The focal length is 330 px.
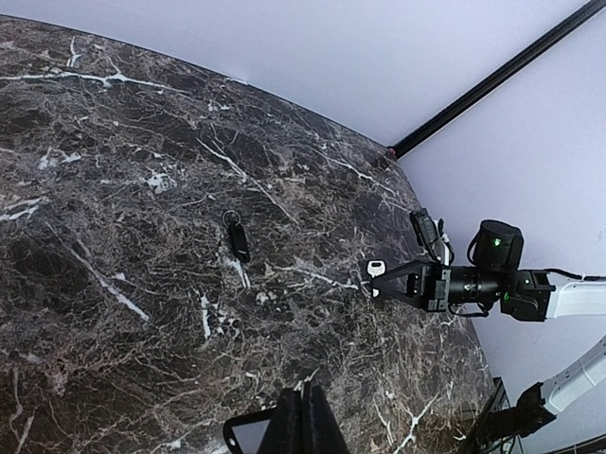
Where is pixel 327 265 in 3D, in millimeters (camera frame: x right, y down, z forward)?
(42, 48, 425)

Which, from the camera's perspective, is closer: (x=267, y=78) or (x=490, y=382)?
(x=267, y=78)

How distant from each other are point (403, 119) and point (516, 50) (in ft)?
1.305

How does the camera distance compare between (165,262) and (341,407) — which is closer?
(165,262)

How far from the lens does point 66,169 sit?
0.787 ft

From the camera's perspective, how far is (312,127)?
608 millimetres

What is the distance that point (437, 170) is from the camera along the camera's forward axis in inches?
34.36

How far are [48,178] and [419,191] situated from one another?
0.903 metres

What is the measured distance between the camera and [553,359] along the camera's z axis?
0.584 metres

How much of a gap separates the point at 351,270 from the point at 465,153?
23.54 inches

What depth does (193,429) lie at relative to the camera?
21.0 centimetres

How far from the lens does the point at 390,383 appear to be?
39.0 cm

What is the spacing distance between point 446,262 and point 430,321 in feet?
0.568

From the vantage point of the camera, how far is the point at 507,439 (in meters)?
0.458

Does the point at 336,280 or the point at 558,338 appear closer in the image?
the point at 336,280

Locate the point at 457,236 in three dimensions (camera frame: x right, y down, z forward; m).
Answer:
(0.448, 0.023, 0.818)

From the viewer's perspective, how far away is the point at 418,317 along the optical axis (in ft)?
1.709
